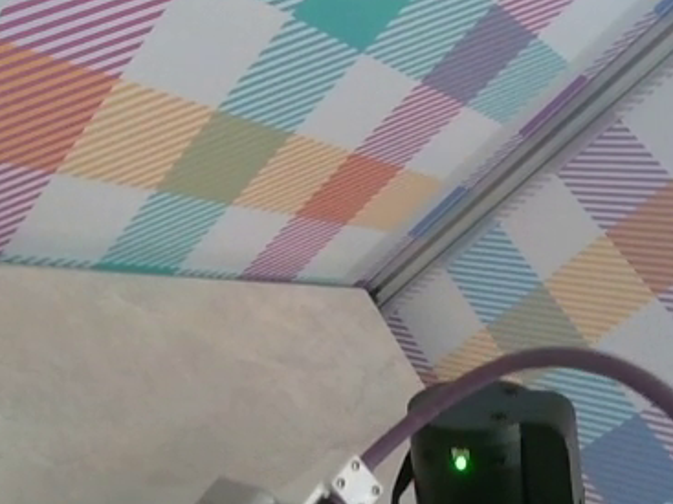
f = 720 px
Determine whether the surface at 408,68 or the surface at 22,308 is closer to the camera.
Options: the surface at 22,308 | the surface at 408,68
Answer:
the surface at 22,308
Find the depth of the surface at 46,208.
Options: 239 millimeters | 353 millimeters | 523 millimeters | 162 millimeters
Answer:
523 millimeters
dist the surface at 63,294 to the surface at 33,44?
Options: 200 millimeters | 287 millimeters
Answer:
200 millimeters
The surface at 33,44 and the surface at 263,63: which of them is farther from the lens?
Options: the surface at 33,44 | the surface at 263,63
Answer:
the surface at 263,63
